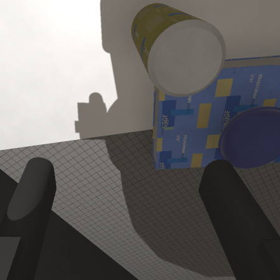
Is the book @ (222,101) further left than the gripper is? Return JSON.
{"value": false}

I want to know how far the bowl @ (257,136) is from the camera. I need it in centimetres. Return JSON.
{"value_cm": 31.0}

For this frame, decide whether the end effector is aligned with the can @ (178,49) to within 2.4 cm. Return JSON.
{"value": false}

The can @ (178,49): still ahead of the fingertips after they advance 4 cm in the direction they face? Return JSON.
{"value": true}

